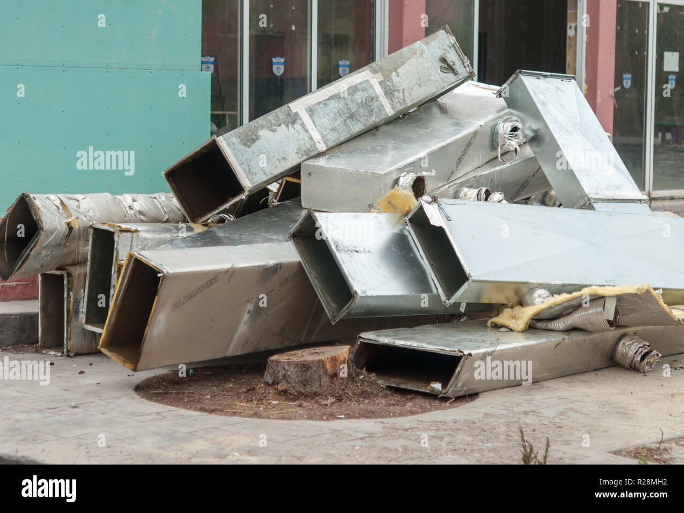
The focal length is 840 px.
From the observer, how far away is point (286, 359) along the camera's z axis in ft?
15.5

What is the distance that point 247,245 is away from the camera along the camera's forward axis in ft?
17.7

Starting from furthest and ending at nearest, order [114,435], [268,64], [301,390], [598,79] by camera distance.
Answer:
1. [598,79]
2. [268,64]
3. [301,390]
4. [114,435]

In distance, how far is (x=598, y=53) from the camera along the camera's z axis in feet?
34.7

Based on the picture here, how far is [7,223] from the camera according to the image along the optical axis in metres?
5.70

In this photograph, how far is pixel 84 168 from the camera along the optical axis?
22.2 feet

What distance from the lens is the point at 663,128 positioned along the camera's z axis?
11753mm

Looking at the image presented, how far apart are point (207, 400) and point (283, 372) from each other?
46 cm

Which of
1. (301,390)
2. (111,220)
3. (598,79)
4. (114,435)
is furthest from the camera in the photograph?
(598,79)

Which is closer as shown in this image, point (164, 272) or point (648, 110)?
point (164, 272)

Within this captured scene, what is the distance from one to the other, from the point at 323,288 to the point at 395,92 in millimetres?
2088

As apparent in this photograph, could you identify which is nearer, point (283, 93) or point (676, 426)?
point (676, 426)

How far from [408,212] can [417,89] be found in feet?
5.60

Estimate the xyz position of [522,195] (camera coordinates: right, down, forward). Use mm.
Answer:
(1448, -493, 6738)

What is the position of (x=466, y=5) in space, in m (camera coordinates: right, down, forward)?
(1.47, -2.95, 9.88)

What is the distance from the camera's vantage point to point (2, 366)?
18.0ft

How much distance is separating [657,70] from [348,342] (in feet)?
25.7

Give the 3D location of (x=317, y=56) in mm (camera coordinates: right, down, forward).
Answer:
(-262, -2117, 8876)

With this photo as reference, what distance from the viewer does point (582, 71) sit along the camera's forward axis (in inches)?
421

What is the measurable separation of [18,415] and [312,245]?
2.01 meters

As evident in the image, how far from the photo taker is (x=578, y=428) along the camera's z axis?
4.15 metres

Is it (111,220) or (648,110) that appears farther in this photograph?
(648,110)

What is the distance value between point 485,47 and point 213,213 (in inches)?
428
